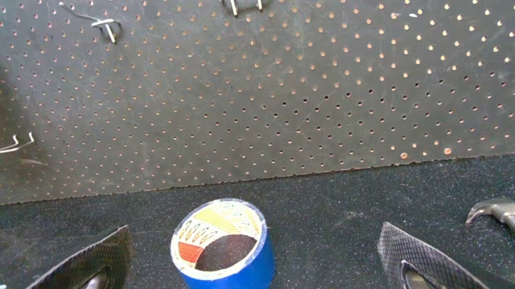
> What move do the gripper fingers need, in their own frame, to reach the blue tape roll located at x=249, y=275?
7 mm to the left, 117 mm down and 63 mm forward to reach the blue tape roll located at x=249, y=275.
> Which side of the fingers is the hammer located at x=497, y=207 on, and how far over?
About 223 mm to the right, I think.
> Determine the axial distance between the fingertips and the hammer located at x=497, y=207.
About 119 mm along the axis.
